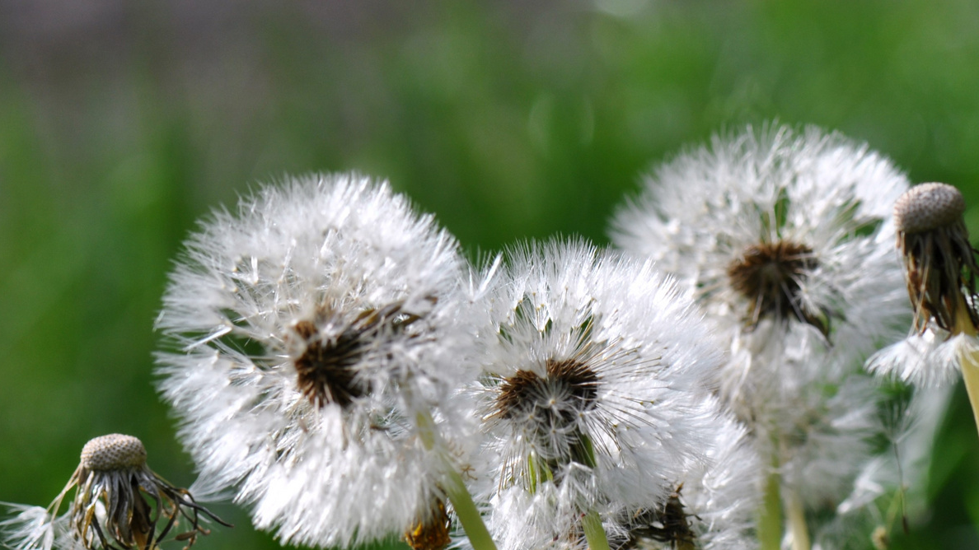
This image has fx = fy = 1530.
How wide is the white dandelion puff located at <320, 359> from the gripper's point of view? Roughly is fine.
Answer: about 4 cm
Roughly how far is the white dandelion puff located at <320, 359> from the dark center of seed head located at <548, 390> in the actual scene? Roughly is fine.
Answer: about 3 cm
